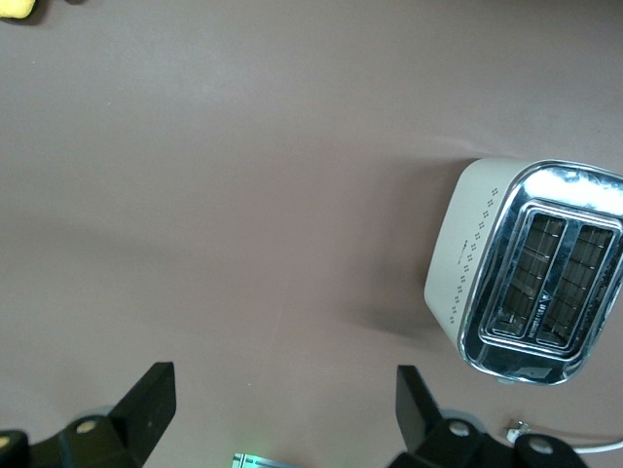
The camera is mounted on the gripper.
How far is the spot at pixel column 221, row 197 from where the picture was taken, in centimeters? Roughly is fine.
57 centimeters
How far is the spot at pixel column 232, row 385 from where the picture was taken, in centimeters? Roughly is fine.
64 centimeters
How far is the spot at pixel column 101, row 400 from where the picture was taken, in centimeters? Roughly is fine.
65 centimeters
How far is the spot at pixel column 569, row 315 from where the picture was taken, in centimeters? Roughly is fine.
43 centimeters
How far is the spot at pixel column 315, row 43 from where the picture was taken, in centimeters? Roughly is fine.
52 centimeters
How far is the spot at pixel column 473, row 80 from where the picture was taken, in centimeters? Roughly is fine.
53 centimeters
